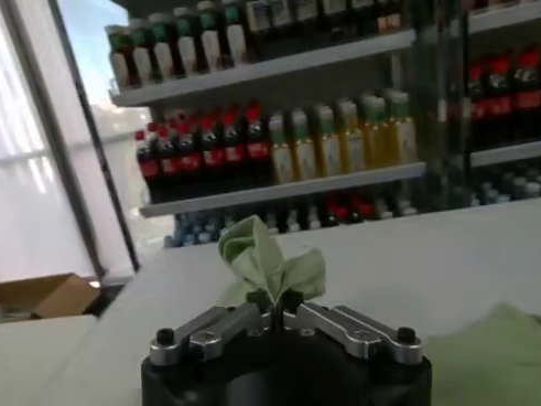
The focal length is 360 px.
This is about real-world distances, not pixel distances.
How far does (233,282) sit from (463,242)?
0.999ft

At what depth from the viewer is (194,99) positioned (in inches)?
55.03

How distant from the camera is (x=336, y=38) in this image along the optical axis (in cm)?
105.1

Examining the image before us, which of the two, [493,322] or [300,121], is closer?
[493,322]

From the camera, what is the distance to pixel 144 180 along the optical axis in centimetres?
117.5

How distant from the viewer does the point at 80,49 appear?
162.6 centimetres

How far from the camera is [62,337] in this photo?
16.94 inches

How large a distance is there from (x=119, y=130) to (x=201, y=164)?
831mm

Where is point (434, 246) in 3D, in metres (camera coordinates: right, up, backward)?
(0.215, -0.057, -0.489)

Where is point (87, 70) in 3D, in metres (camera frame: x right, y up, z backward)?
(-0.856, 0.619, -1.654)

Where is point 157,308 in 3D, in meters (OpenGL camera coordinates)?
(-0.147, -0.136, -0.459)

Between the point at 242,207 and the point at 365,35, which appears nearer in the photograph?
the point at 365,35

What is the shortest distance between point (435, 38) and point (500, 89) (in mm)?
274

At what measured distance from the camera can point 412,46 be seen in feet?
3.384

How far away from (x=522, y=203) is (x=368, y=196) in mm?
736

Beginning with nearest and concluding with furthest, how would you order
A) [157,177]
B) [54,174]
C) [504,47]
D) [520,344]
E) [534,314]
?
[520,344]
[534,314]
[157,177]
[504,47]
[54,174]

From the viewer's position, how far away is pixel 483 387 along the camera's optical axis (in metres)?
0.279

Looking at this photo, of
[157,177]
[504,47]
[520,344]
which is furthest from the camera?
[504,47]

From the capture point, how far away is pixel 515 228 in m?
0.495

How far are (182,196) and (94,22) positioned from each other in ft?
3.306

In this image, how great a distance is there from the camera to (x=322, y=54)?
1.022 m

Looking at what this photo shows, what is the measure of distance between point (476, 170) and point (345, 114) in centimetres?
57.6
